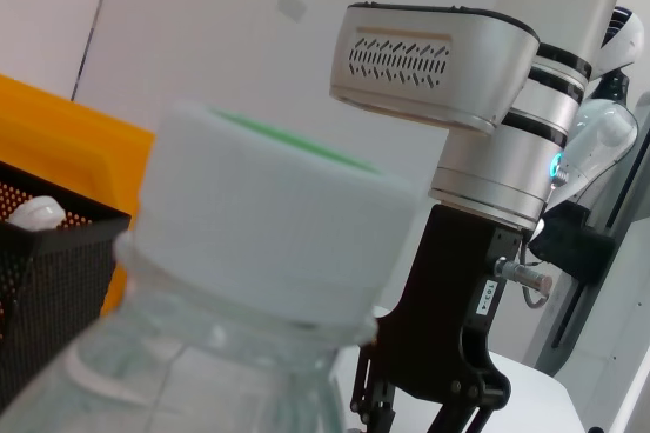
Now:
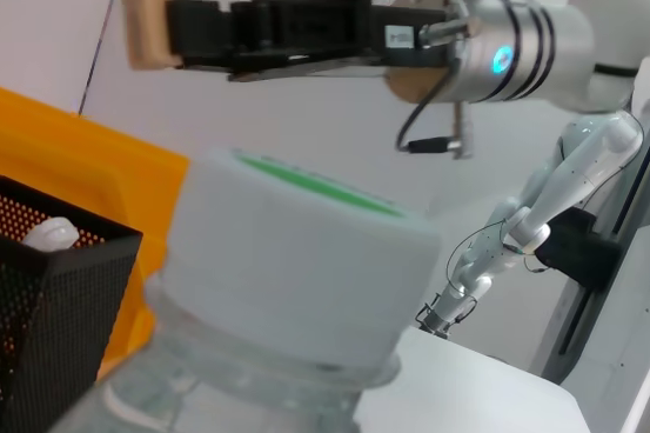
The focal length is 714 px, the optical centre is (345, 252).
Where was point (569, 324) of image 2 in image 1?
[562, 317]
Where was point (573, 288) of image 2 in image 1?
[566, 283]
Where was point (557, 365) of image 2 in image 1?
[550, 358]
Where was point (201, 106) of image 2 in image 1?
[194, 94]
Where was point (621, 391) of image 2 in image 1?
[613, 384]
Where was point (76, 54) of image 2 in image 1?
[69, 41]
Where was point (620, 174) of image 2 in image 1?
[614, 168]
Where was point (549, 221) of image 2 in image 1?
[543, 215]
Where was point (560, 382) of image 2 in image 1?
[552, 375]
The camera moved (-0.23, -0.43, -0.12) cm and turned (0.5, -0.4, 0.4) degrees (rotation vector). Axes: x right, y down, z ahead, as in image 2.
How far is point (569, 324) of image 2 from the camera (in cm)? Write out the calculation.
Match in image 1: (562, 317)
Lens distortion: small
With the camera's turn undone = (562, 317) rotated by (-0.5, 0.4, -0.4) degrees = (568, 322)
Parallax in y = 322 - 324 = -2 px, too small to triangulate
Depth by eye ≈ 202.9 cm
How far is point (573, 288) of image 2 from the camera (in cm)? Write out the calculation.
Match in image 1: (566, 283)
Lens distortion: small
With the camera's turn undone = (566, 283) rotated by (-0.5, 0.4, -0.4) degrees = (572, 288)
Parallax in x = 572 - 573 = -1 px, too small to triangulate
Depth by eye ≈ 204.5 cm
